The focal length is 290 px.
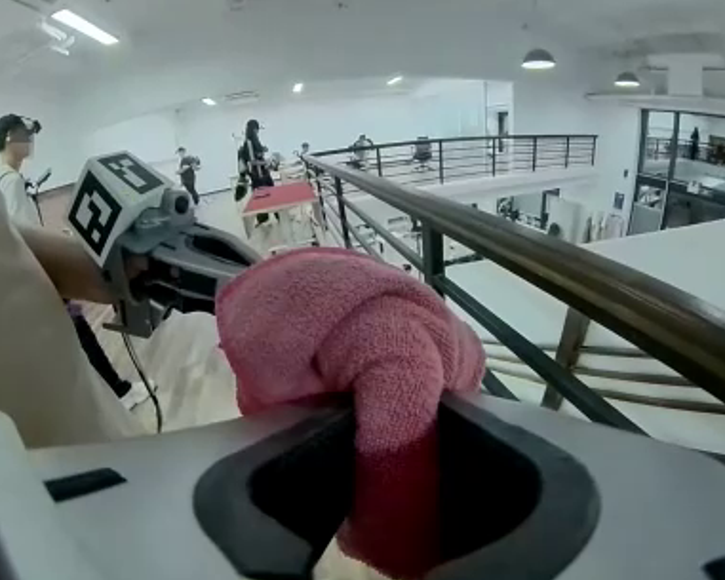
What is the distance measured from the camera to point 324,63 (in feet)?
12.308

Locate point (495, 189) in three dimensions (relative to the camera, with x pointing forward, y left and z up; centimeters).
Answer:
(552.5, -285.6, 214.6)

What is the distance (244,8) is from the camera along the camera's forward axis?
2755mm

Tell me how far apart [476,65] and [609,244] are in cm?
466.6

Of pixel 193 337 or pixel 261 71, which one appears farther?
pixel 261 71

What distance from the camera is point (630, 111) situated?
4.467 m

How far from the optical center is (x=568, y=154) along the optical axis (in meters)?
5.594

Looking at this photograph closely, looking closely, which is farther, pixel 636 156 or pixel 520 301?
pixel 636 156

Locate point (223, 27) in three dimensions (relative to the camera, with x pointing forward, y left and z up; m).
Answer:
(2.923, 2.105, 3.562)

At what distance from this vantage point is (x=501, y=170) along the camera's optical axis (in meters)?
5.764

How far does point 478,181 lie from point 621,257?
4.523 metres

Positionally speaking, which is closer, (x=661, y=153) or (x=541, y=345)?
(x=541, y=345)

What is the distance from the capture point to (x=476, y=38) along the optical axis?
360.2cm

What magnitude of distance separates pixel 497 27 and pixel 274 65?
3.852 metres

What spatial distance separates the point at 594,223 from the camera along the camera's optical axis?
6.555 metres

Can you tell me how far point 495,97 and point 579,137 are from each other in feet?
8.561

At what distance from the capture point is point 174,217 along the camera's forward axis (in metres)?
0.263
